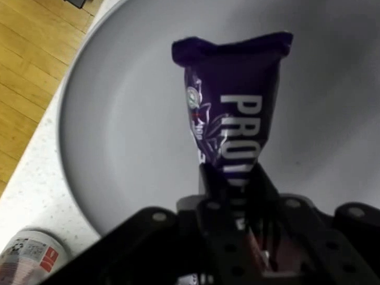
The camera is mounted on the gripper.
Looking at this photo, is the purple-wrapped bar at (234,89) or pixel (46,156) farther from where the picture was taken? Pixel (46,156)
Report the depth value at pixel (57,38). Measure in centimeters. 112.5 centimeters
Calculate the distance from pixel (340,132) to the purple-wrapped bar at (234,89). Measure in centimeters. 16.5 centimeters
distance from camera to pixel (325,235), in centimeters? 10.3 centimeters
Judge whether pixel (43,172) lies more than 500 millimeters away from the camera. Nope
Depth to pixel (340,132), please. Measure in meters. 0.274 meters
